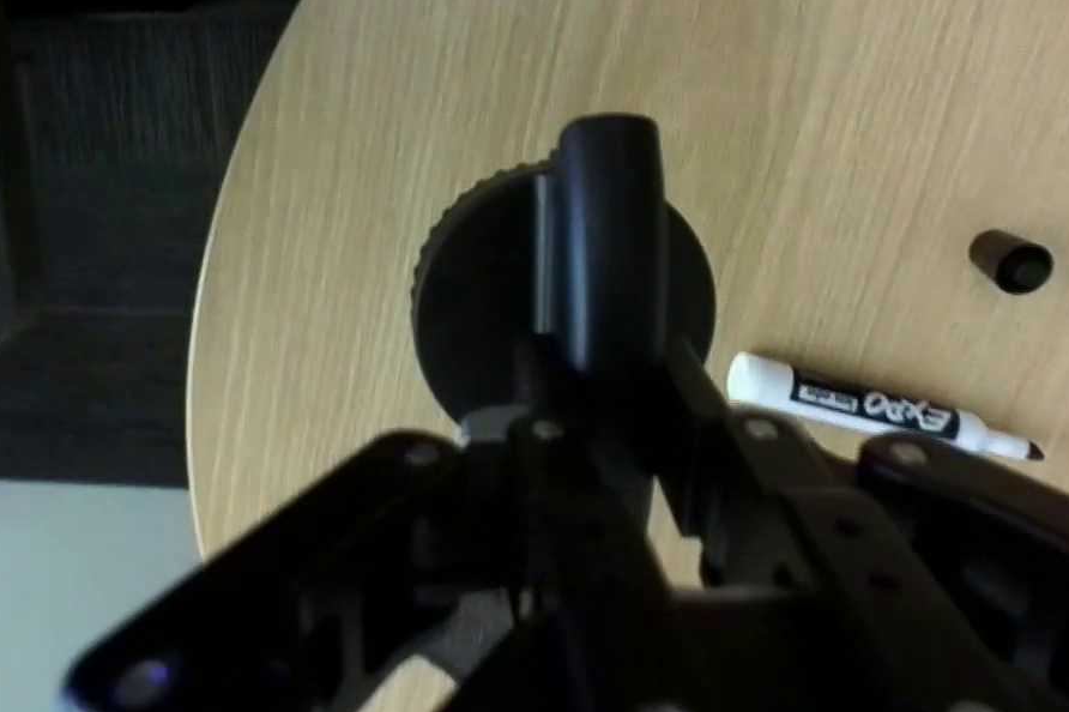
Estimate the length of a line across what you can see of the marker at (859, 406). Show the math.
True size ~ 12.3 cm
Opposite edges: (729, 374), (1043, 453)
Size in the image = sqrt((1043 - 729)**2 + (453 - 374)**2) = 324 px
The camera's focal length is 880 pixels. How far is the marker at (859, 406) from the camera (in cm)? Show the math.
Distance = focal length * true size / size in the image = 880 * 12.3 / 324 = 33.4 cm
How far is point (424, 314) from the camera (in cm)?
18.0
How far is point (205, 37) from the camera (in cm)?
104.2
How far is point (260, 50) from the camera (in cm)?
103.9
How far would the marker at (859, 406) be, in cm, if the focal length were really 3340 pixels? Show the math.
Distance = focal length * true size / size in the image = 3340 * 12.3 / 324 = 126.8 cm
